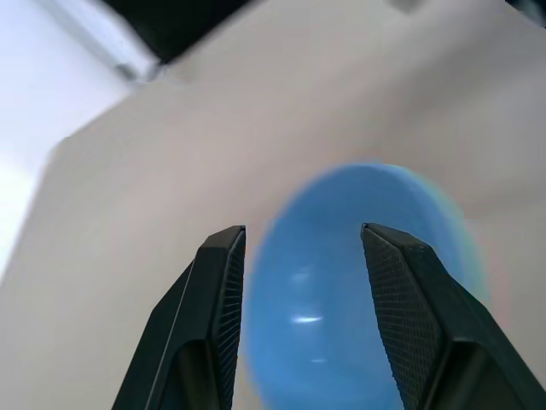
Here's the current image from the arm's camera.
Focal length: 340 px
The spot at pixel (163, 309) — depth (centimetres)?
6.6 centimetres
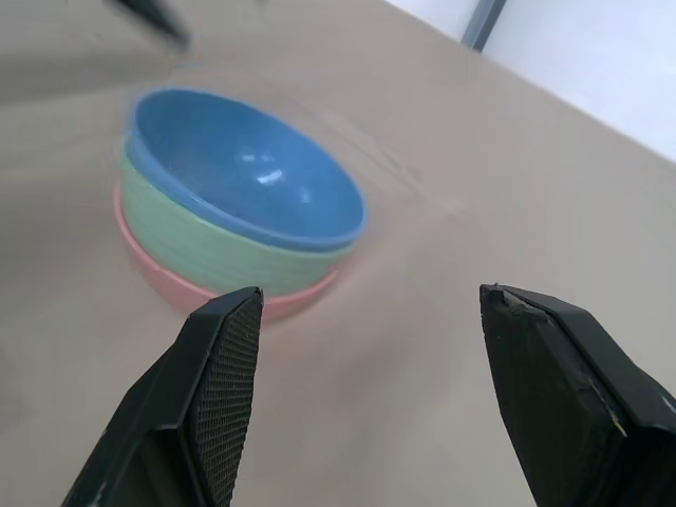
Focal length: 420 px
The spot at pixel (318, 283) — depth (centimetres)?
25.3 centimetres
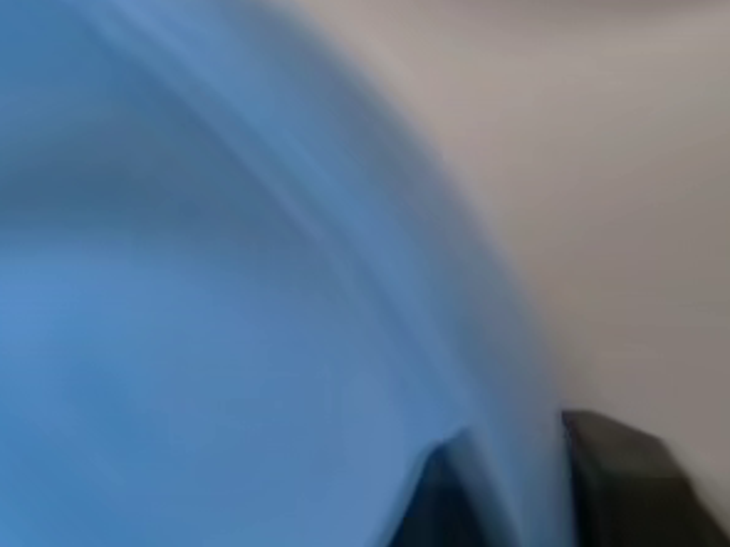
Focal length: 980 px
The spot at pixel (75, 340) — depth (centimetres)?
13.0 centimetres
